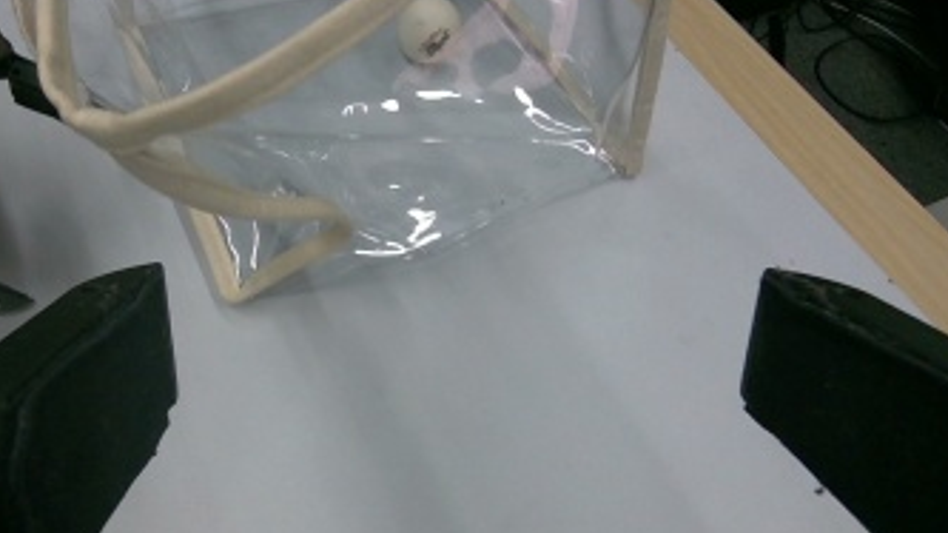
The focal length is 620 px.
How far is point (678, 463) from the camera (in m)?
0.28
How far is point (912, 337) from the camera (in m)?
0.07
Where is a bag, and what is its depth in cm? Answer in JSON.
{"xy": [368, 75], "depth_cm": 38.1}
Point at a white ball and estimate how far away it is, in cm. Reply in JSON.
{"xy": [431, 18], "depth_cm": 41.2}
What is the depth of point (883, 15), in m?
1.53
